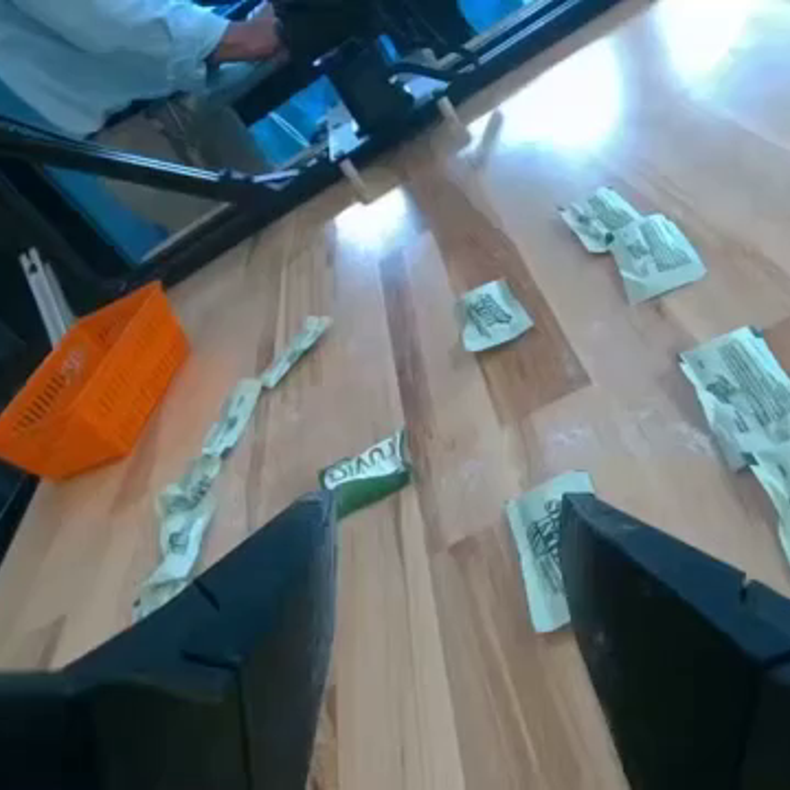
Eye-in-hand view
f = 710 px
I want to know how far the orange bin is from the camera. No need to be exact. 475 millimeters
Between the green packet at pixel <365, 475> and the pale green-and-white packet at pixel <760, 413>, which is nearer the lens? The pale green-and-white packet
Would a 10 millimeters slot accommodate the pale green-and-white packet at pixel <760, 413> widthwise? No
